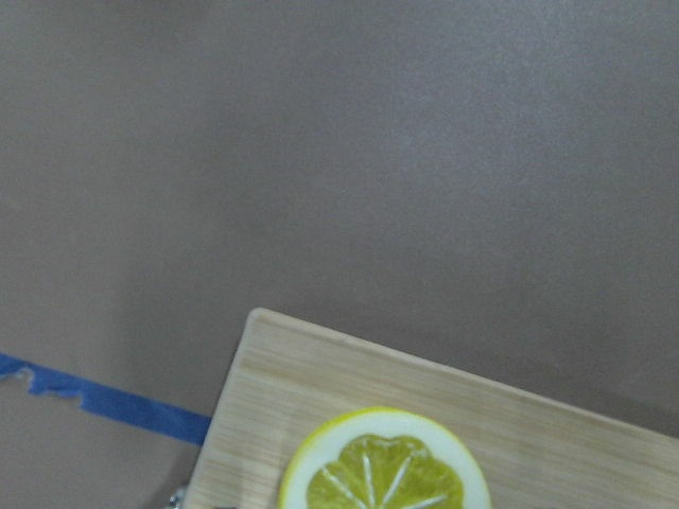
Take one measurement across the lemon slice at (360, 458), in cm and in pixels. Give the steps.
Physical size ≈ 5.4 cm
Endpoints: (292, 458), (473, 458)
Size in the image = 473 - 292 = 181 px
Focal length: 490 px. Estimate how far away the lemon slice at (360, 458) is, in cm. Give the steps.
Distance from the camera = focal length × physical size / size in the image = 490 × 5.4 / 181 = 14.6 cm
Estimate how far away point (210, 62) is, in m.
0.197
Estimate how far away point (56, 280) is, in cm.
18.0
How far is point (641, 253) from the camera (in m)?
0.188
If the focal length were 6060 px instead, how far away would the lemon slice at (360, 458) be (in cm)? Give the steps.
Distance from the camera = focal length × physical size / size in the image = 6060 × 5.4 / 181 = 180.8 cm
